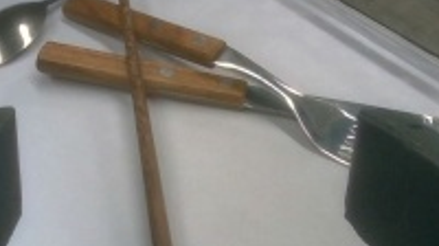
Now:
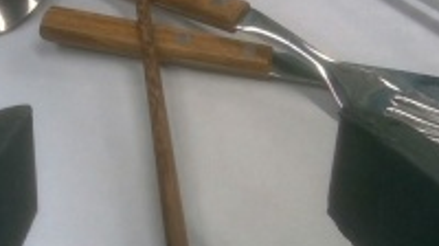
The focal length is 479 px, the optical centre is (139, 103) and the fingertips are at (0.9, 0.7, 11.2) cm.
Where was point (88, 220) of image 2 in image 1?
[81, 234]
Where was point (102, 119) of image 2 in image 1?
[93, 144]
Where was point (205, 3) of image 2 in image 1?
[186, 41]
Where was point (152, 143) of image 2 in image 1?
[140, 165]
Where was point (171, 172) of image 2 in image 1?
[157, 190]
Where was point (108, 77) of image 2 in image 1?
[99, 107]
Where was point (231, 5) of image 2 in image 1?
[209, 43]
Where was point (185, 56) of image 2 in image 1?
[169, 88]
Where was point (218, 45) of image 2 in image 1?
[198, 78]
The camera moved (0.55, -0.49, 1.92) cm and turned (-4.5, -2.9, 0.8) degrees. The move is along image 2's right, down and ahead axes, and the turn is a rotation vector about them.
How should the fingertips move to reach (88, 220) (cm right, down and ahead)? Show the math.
Match in image 1: (81, 234)
Lens distortion: small
With the camera's turn undone = (81, 234) rotated by (4.5, 2.9, -0.8) degrees = (108, 194)
Shift in y = 194 - 220 = -26 px
Pixels from centre = 194 - 103 = 91 px
Depth = (focal length * move down - pixels from centre * move ahead) / shift = (479 * (-0.49) - 91 * 1.92) / (-26) = (-234.71 - 174.72) / (-26) = -409.43 / (-26) = 15.7 cm
Right of the camera = (x - centre x) * depth / focal length = (88 - 139) * 15.7 / 479 = -1.7 cm
Down from the camera = (y - centre y) * depth / focal length = (220 - 103) * 15.7 / 479 = 3.8 cm
From the fingertips = (right, down, depth) - fingertips = (-1.7, 3.8, 15.7) - (0.9, 0.7, 11.2) = (-2.6, 3.1, 4.5) cm
Would the fingertips close on that exact spot? no
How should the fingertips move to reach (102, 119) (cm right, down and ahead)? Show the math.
Match in image 1: (93, 144)
Lens distortion: small
With the camera's turn undone = (93, 144) rotated by (4.5, 2.9, -0.8) degrees = (118, 107)
Shift in x = 118 - 102 = 16 px
Pixels from centre = 118 - 139 = -21 px
Depth = (focal length * move right - pixels from centre * move ahead) / shift = (479 * 0.55 - (-21) * 1.92) / 16 = (263.45 - (-40.32)) / 16 = 303.77 / 16 = 19.0 cm
Right of the camera = (x - centre x) * depth / focal length = (102 - 139) * 19.0 / 479 = -1.5 cm
Down from the camera = (y - centre y) * depth / focal length = (119 - 103) * 19.0 / 479 = 0.6 cm
From the fingertips = (right, down, depth) - fingertips = (-1.5, 0.6, 19.0) - (0.9, 0.7, 11.2) = (-2.4, -0.1, 7.8) cm
Would the fingertips close on that exact spot? no
